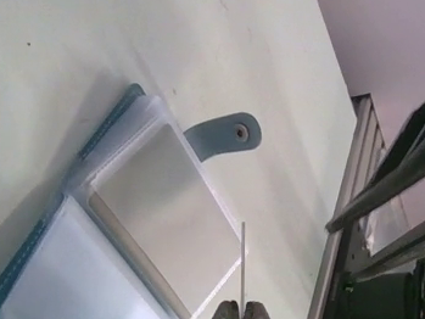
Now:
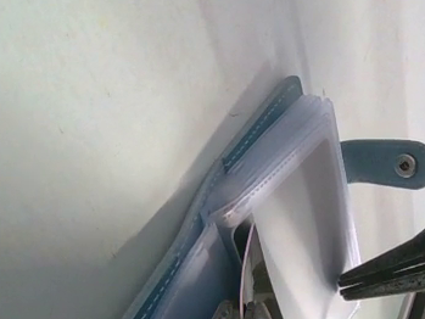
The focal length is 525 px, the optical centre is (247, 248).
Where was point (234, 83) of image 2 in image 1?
[78, 97]
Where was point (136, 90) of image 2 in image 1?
out of view
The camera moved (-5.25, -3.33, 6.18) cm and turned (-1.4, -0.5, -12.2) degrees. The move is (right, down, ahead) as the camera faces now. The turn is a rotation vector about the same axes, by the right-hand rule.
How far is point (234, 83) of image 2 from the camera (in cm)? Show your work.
Same point in image 1: (78, 97)
Lens distortion: small
Corrected for the turn = (78, 97) rotated by (1.4, 0.5, 12.2) degrees = (119, 51)
Disparity in x = 119 - 234 = -115 px
Pixels from centre = 119 - 247 = -128 px
Depth = (focal length × move right - pixels from centre × move ahead) / disparity = (525 × (-5.25) - (-128) × 6.18) / (-115) = (-2756.25 - (-791.04)) / (-115) = -1965.21 / (-115) = 17.1 cm
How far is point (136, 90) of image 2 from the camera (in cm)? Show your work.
Same point in image 1: out of view, so can't triangulate
Estimated depth ≈ 13.0 cm
